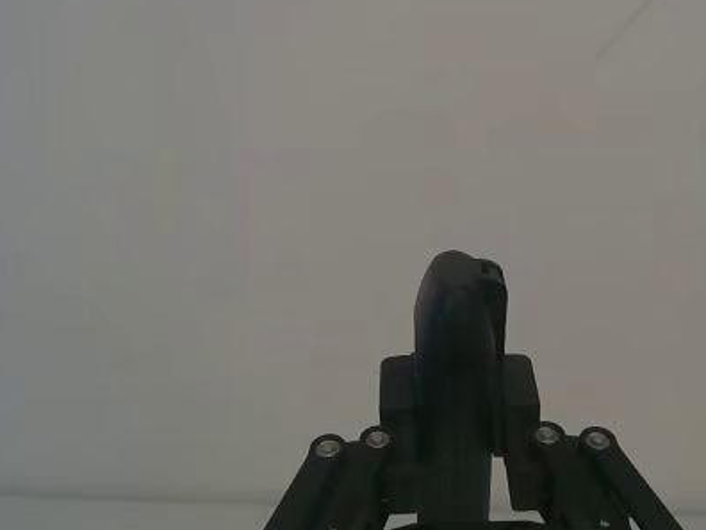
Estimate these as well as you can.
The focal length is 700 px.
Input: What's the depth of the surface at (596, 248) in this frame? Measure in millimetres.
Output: Along the camera's viewing axis, the surface at (596, 248) is 451 millimetres out.
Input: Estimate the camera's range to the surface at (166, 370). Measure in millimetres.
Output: Relative to the camera, the surface at (166, 370) sits at a depth of 557 millimetres.
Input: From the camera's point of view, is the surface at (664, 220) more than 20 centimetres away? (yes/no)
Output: yes
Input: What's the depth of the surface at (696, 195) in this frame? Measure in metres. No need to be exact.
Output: The camera is separated from the surface at (696, 195) by 0.42 metres.
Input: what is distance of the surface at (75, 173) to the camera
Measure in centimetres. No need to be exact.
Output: The surface at (75, 173) is at a depth of 51 centimetres.
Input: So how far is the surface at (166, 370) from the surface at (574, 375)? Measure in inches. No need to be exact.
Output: A string stretched from the surface at (166, 370) to the surface at (574, 375) would measure 12 inches.
